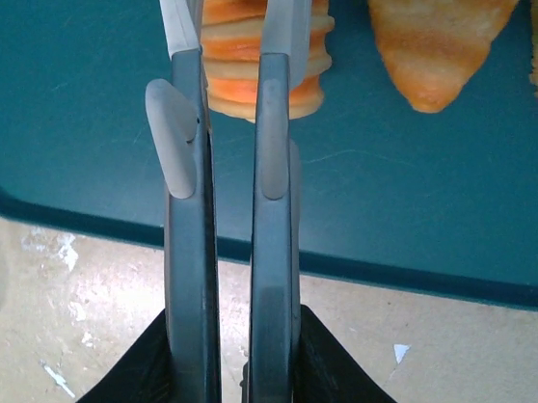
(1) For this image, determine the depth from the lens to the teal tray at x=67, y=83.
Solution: 0.223 metres
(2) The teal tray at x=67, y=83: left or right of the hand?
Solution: left
